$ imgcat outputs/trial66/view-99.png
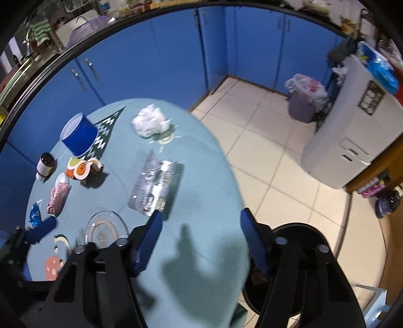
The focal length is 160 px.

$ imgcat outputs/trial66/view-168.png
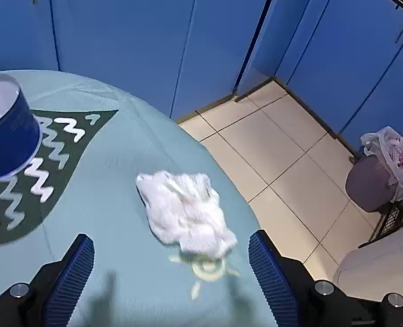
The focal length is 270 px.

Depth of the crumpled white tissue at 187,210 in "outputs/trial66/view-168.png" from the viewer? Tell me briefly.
Depth: 0.171 m.
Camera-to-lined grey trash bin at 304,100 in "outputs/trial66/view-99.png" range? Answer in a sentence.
The lined grey trash bin at 304,100 in "outputs/trial66/view-99.png" sits about 0.794 m away.
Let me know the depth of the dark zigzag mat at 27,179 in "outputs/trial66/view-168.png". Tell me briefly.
Somewhere near 0.182 m.
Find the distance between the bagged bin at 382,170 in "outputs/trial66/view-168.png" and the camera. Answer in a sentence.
I'd estimate 0.895 m.
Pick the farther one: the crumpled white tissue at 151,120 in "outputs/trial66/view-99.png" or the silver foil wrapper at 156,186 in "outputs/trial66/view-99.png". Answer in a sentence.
The more distant is the crumpled white tissue.
